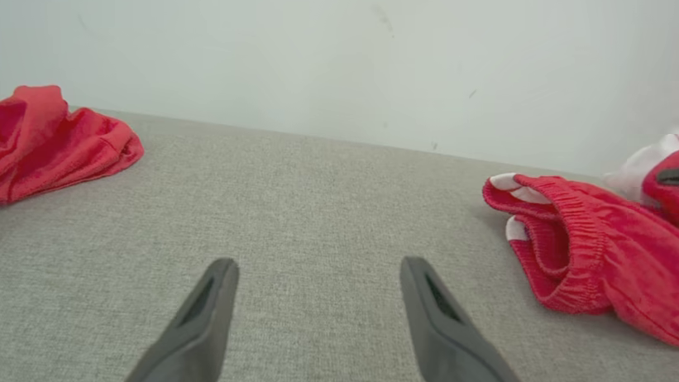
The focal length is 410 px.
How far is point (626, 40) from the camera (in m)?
0.585
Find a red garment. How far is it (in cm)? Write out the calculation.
Location: (609, 260)
Edges: (646, 332), (677, 228)
Size in pixels = sqrt((677 - 646)**2 + (332 - 228)**2) = 109 px
Physical size ~ 5.8 cm
Depth = focal length * physical size / size in pixels = 410 * 5.8 / 109 = 21.8 cm
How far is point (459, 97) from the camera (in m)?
0.637
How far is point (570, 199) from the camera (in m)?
0.224
